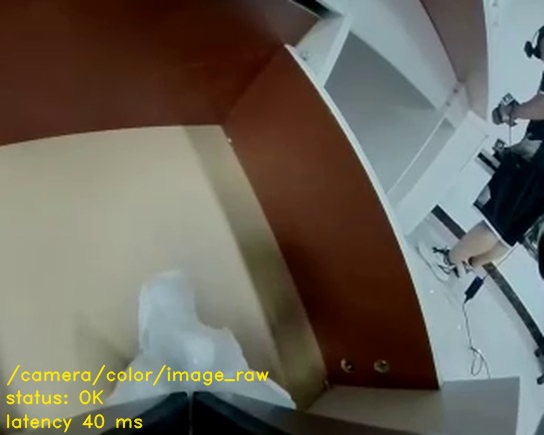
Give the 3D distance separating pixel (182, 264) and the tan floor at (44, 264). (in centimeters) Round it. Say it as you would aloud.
Nine centimetres.

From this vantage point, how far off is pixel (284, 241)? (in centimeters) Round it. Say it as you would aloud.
Twenty-two centimetres.

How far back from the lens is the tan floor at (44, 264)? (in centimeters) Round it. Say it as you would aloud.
Ten centimetres.

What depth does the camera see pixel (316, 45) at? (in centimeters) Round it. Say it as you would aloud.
Twenty centimetres.

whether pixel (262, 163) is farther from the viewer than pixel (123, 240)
Yes.

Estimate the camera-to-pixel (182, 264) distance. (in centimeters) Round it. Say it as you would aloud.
Sixteen centimetres.

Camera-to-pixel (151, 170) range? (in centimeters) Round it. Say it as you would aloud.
Seventeen centimetres.

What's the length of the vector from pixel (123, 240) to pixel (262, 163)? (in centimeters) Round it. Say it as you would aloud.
Thirteen centimetres.

